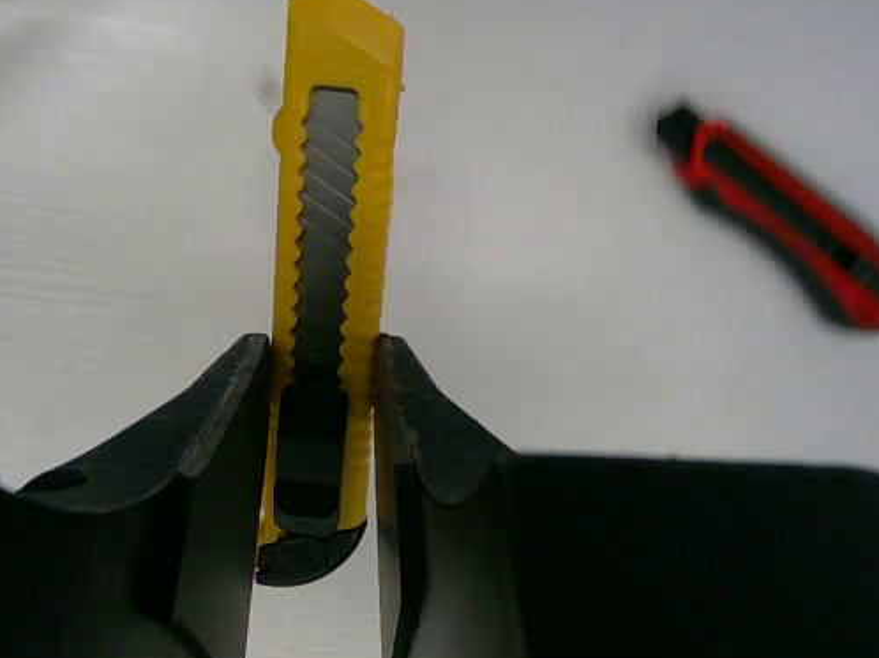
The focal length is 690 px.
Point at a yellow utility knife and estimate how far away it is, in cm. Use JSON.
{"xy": [338, 119], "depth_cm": 12.4}
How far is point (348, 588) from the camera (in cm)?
28.5
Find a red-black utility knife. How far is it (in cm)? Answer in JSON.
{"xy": [855, 279], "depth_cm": 27.2}
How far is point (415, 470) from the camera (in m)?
0.077
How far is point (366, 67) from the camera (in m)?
0.121
